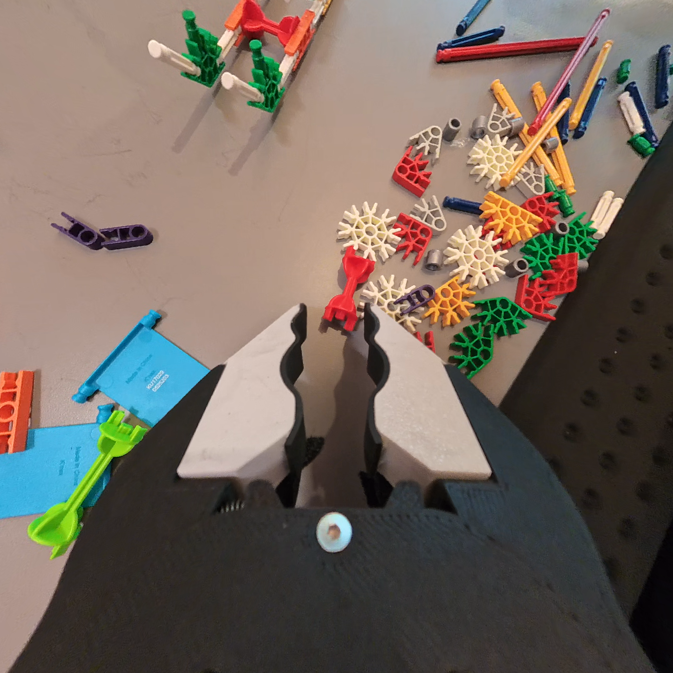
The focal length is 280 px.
Looking at this photo, what's the depth of the surface at (403,263) (centimeters)? Roughly is fine. Say it as you would aloud. -> Seventeen centimetres
depth of the surface at (441,140)
Report lengths in centimeters. Roughly is fine. Say it as you would aloud. -> Nineteen centimetres
Could you tell me how far apart the surface at (365,39) and the surface at (193,101) really are (centimeters)? Roughly is fine. Say it as you would aloud. -> Thirteen centimetres
is the surface at (348,52) behind the surface at (247,229) depth-wise -> Yes
What's the depth to the surface at (365,39) (centimeters)? Roughly is fine. Say it as you would aloud. -> Twenty centimetres
Distance of the surface at (193,101) from the lens (centimeters)? Roughly is fine. Say it as you would aloud. -> Seventeen centimetres
I want to know how far the surface at (441,140) is from the surface at (305,196). Report lengths in centimeters. Roughly is fine. Say it as you would aloud. -> Ten centimetres
